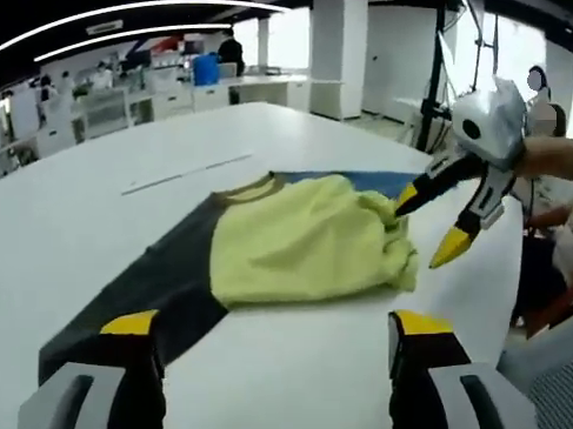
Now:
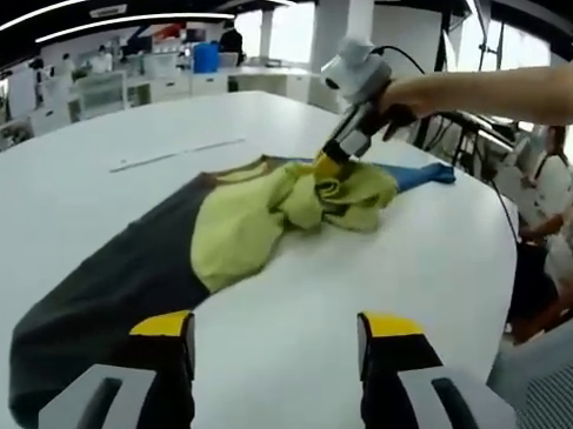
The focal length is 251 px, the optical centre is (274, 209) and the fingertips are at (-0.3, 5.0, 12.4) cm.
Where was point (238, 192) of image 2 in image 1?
[251, 211]
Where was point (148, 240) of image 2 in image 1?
[167, 264]
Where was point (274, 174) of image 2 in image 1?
[285, 190]
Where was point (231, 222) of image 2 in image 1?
[247, 242]
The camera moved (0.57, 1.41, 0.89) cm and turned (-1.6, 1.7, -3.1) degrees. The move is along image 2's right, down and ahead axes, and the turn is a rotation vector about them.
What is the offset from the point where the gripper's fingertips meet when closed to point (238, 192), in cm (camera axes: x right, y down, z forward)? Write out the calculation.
Match in image 1: (251, 211)
Lens distortion: small
Corrected for the turn = (251, 211) rotated by (1.6, -1.7, 3.1) degrees = (244, 203)
Disparity in y = 203 - 192 = 11 px
Pixels from centre = 203 - 209 = -6 px
Depth = (focal length * move down - pixels from centre * move ahead) / disparity = (251 * 1.41 - (-6) * 0.89) / 11 = (353.91 - (-5.34)) / 11 = 359.25 / 11 = 32.7 cm
Right of the camera ~ -4.8 cm
Down from the camera ~ -2.3 cm
From the fingertips = (right, down, depth) - fingertips = (-4.8, -2.3, 32.7) - (-0.3, 5.0, 12.4) = (-4.5, -7.3, 20.3) cm
Is that point where the fingertips would close? no
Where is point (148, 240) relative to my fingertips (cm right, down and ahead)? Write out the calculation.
Match in image 1: (167, 264)
Lens distortion: too large to triangulate
Depth by eye ~ 25.5 cm
Right of the camera ~ -14.2 cm
Down from the camera ~ 3.4 cm
From the fingertips = (right, down, depth) - fingertips = (-14.2, 3.4, 25.5) - (-0.3, 5.0, 12.4) = (-13.9, -1.6, 13.1) cm
Is that point where the fingertips would close? no
